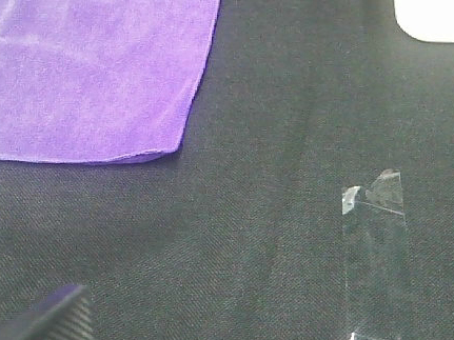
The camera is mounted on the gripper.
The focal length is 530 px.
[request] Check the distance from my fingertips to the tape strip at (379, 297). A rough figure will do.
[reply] approx 0.23 m
